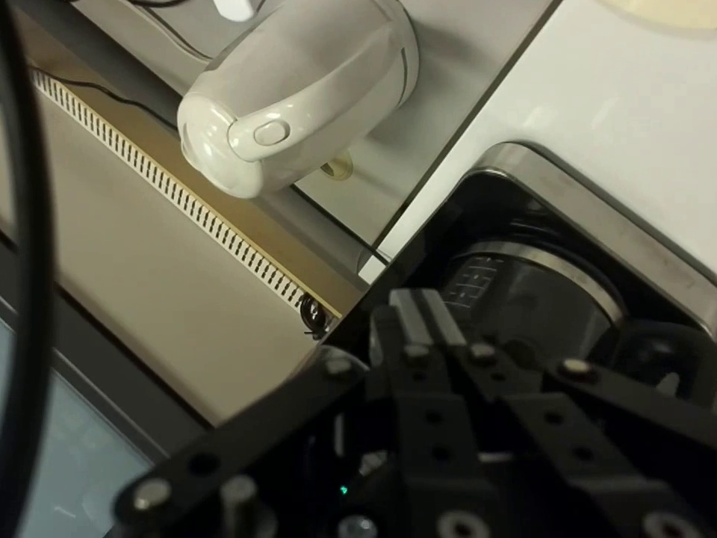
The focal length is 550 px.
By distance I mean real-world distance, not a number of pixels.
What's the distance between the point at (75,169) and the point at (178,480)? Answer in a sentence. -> The distance is about 84.4 centimeters.
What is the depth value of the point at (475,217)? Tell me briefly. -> About 39.8 centimeters from the camera.
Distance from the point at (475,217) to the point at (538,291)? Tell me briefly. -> Straight line: 7.0 centimeters.
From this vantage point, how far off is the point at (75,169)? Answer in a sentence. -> I'd say 80.4 centimeters.
